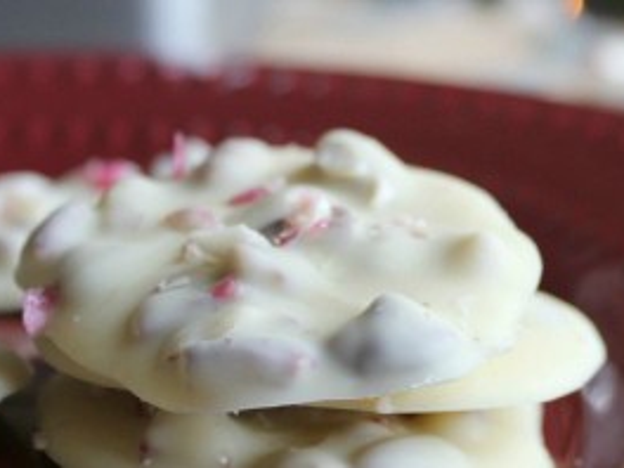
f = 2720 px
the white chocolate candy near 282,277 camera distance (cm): 30
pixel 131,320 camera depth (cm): 30
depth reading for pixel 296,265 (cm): 31
